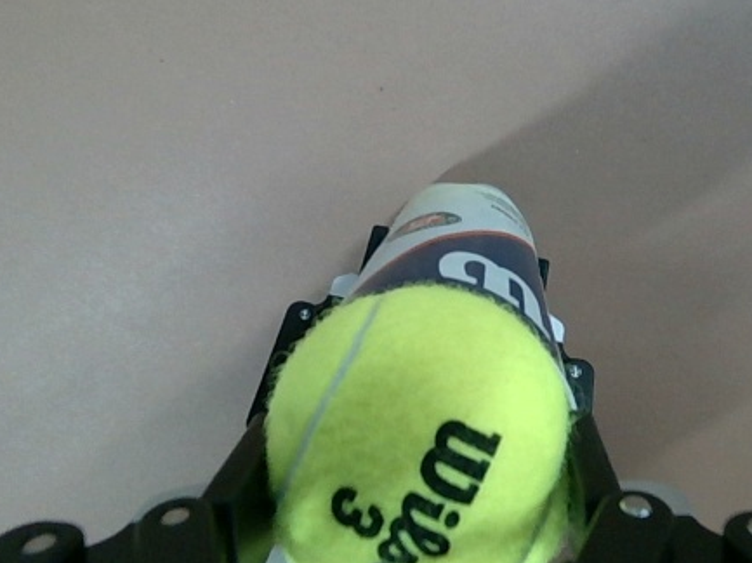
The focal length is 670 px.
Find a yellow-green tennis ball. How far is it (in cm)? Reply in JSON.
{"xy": [419, 407], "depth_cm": 12.0}
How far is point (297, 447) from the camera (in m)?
0.122
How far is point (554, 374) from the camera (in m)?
0.138
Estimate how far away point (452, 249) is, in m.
0.205
